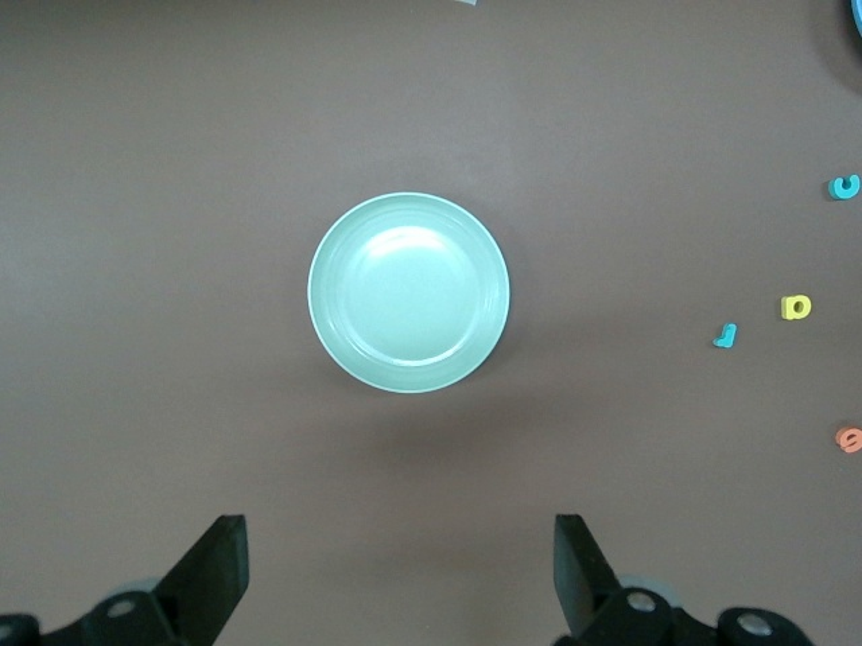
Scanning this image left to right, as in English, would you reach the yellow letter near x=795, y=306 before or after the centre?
after
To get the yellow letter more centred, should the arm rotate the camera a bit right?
yes
